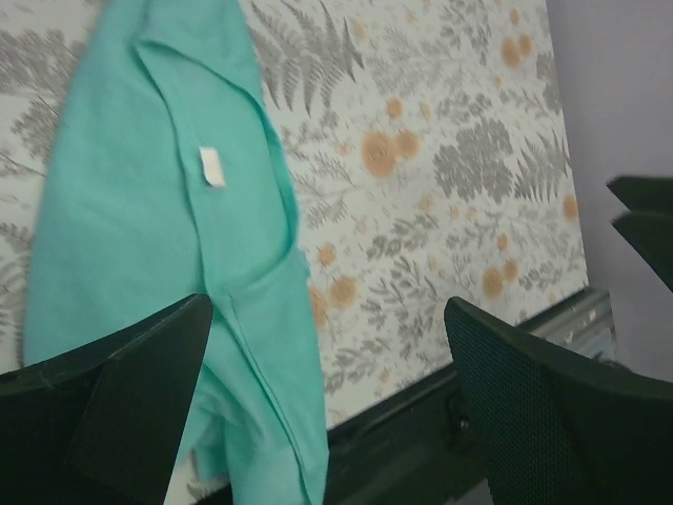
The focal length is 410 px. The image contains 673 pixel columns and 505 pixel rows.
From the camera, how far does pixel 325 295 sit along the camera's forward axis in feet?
1.211

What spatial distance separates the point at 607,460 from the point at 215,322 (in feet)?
0.744

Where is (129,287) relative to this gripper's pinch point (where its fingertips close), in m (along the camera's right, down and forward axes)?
(-0.121, 0.001, 0.103)

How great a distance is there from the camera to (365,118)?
0.400m

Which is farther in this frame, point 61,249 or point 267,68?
point 267,68

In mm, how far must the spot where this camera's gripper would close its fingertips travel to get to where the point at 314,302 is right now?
215

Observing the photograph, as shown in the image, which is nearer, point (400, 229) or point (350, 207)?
point (350, 207)

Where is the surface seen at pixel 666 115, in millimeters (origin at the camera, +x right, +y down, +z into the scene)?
(436, -182, 525)

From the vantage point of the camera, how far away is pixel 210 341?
0.844 feet

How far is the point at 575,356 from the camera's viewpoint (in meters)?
0.091

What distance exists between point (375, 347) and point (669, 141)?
1.575ft

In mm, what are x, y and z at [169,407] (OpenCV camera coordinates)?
(-44, 42, 114)

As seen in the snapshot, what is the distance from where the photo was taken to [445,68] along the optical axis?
46.5 centimetres

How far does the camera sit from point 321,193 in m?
0.370

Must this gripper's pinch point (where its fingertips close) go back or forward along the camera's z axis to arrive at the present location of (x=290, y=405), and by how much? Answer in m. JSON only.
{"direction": "forward", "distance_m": 0.126}

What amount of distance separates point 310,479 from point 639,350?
61.3 centimetres

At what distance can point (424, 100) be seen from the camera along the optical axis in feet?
1.460

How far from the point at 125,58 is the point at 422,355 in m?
0.366

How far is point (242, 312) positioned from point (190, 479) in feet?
0.465

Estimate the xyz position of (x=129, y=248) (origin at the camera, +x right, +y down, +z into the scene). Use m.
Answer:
(-0.125, -0.005, 0.258)

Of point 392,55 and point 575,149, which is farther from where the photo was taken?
point 575,149

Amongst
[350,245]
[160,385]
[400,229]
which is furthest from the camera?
[400,229]

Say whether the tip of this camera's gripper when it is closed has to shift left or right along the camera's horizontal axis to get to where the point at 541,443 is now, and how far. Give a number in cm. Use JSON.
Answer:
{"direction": "right", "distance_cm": 4.4}

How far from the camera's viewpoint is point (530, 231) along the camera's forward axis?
0.546m

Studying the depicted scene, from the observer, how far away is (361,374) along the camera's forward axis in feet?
1.273

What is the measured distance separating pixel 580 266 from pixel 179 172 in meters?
0.592

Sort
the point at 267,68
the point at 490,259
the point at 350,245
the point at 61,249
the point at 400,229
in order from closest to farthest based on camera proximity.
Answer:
the point at 61,249, the point at 267,68, the point at 350,245, the point at 400,229, the point at 490,259
